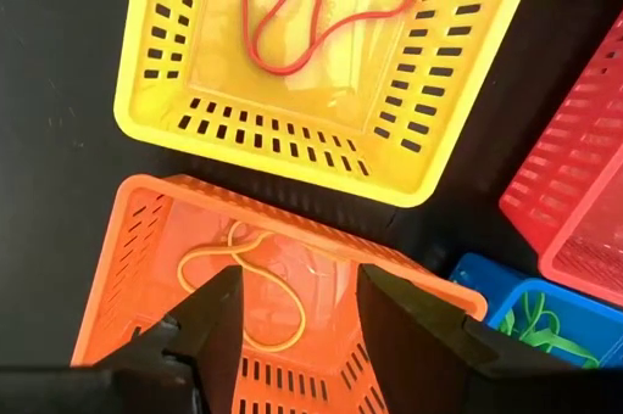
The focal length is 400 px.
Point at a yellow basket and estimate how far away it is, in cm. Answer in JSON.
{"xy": [346, 127], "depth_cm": 18.4}
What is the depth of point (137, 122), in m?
0.129
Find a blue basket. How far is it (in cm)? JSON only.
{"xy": [604, 329], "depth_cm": 23.4}
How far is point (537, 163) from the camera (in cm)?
18.2
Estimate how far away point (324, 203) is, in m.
0.203
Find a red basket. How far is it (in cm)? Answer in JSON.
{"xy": [573, 202], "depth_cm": 14.9}
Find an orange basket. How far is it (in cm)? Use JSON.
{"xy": [305, 393], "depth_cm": 22.1}
